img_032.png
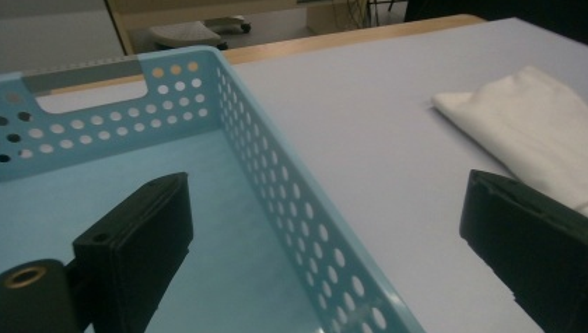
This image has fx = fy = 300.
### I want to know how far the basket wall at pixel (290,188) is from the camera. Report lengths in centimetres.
18.2 centimeters

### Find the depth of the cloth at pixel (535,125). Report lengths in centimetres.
35.1 centimeters

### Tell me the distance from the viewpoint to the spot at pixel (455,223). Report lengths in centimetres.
24.9 centimeters

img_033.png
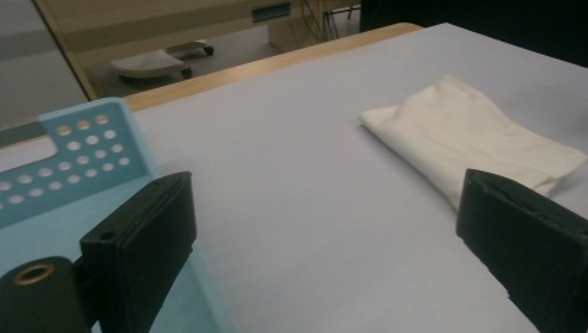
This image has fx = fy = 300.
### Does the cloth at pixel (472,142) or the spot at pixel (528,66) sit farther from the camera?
the spot at pixel (528,66)

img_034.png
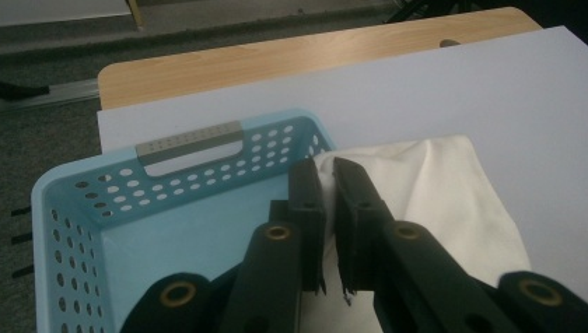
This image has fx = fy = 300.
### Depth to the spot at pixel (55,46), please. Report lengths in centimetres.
113.4 centimeters

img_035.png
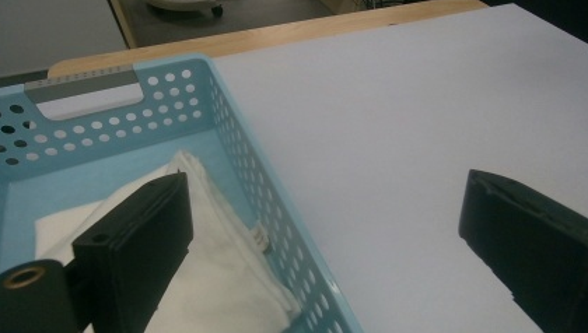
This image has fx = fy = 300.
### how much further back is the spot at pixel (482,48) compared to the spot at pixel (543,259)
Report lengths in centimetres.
40.9 centimeters

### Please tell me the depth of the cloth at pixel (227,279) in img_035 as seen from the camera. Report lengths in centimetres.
20.5 centimeters

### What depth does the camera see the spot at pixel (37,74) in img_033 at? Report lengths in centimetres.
110.0 centimeters

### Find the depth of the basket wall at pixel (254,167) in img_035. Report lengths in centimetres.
22.2 centimeters

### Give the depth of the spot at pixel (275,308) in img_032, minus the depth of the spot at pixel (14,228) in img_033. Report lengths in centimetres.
-7.3 centimeters

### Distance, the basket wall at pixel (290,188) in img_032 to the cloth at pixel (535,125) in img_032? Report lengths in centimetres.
33.5 centimeters

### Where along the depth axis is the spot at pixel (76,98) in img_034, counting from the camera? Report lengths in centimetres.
105.0 centimeters

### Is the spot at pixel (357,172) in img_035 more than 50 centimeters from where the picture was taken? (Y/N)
N

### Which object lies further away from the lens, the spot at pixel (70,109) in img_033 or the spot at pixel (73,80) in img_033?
the spot at pixel (73,80) in img_033

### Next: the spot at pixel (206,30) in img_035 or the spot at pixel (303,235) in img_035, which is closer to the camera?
the spot at pixel (303,235) in img_035

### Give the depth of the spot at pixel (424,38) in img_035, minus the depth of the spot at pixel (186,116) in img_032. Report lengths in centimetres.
19.1 centimeters

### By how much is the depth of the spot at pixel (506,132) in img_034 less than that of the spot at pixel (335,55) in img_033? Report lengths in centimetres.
10.8 centimeters

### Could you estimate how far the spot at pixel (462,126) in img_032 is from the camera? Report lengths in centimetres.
33.5 centimeters

